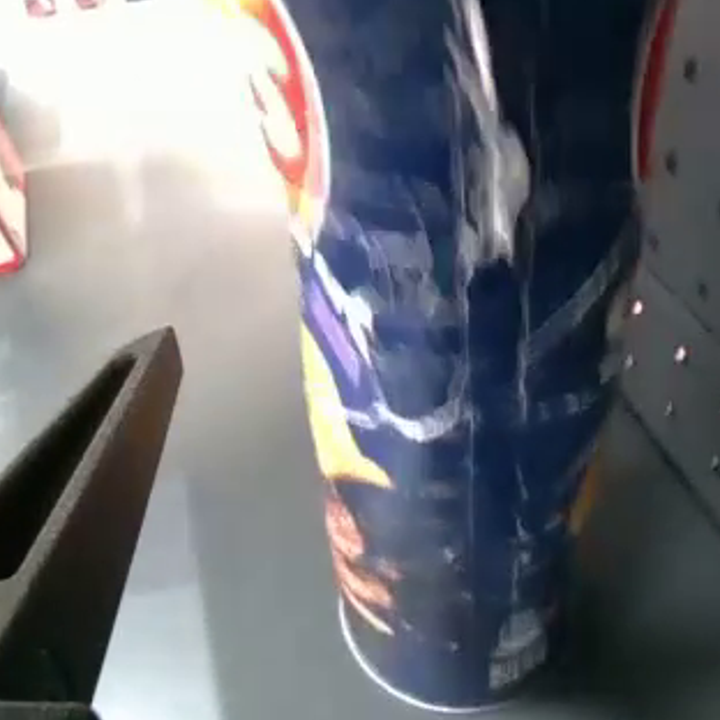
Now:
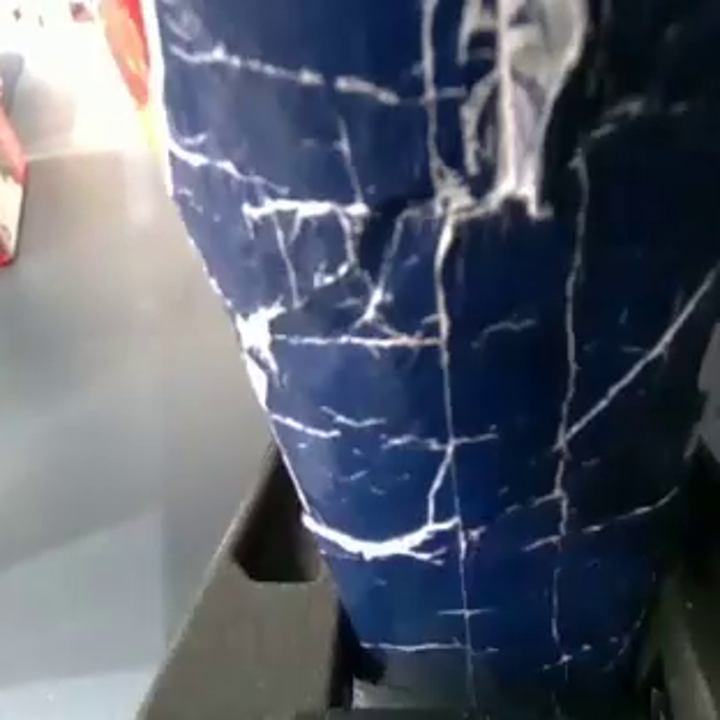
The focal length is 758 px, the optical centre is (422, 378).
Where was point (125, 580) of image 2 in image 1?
[175, 519]
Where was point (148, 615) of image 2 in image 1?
[198, 543]
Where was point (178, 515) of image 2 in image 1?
[211, 467]
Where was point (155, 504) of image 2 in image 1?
[191, 459]
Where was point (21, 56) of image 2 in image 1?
[4, 72]
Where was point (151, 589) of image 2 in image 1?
[197, 524]
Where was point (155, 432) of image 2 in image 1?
[182, 403]
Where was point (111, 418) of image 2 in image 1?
hidden
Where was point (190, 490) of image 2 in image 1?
[218, 447]
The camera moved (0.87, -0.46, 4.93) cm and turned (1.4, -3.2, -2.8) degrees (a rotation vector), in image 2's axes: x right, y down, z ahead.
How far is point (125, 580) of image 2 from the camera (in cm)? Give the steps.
In image 1: (175, 519)
Lens distortion: small
Corrected for the turn = (175, 519) rotated by (-1.4, 3.2, 2.8) degrees = (213, 525)
Parallax in x = 213 - 125 = 88 px
Pixels from centre = 213 - 422 = -209 px
Depth = (focal length * move right - pixels from centre * move ahead) / parallax = (758 * 0.87 - (-209) * 4.93) / 88 = (659.46 - (-1030.37)) / 88 = 1689.83 / 88 = 19.2 cm
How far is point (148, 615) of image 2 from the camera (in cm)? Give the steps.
In image 1: (198, 543)
Lens distortion: small
Corrected for the turn = (198, 543) rotated by (-1.4, 3.2, 2.8) degrees = (234, 550)
Parallax in x = 234 - 148 = 86 px
Pixels from centre = 234 - 422 = -188 px
Depth = (focal length * move right - pixels from centre * move ahead) / parallax = (758 * 0.87 - (-188) * 4.93) / 86 = (659.46 - (-926.84)) / 86 = 1586.3 / 86 = 18.4 cm
